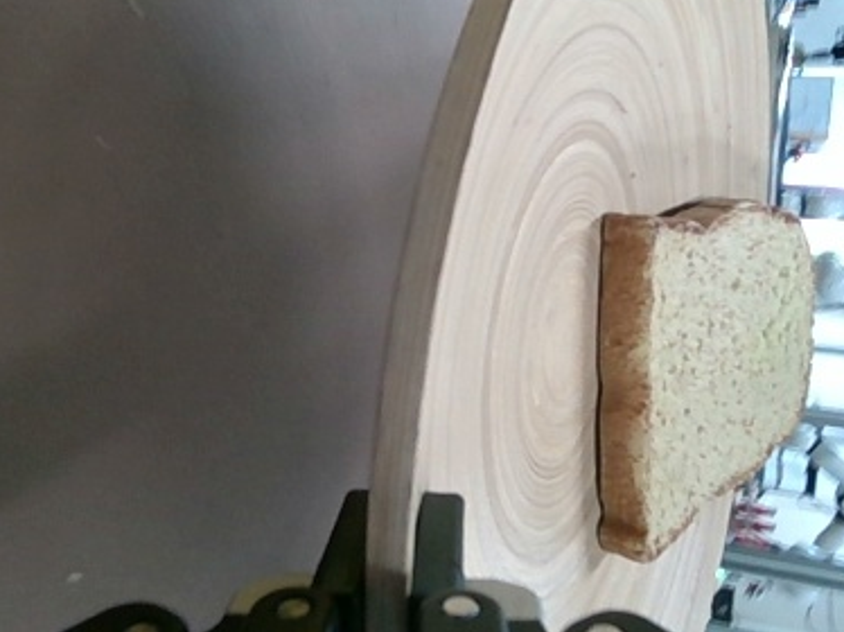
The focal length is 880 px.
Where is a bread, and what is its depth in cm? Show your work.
Pixel: (705, 303)
Edges: (706, 202), (706, 502)
Size in the image = 502 - 202 = 300 px
Real size ≈ 10.5 cm
Distance = focal length · real size / size in the image = 880 · 10.5 / 300 = 30.8 cm
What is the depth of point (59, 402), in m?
0.23
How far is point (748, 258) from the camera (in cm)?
31.3
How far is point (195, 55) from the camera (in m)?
0.28
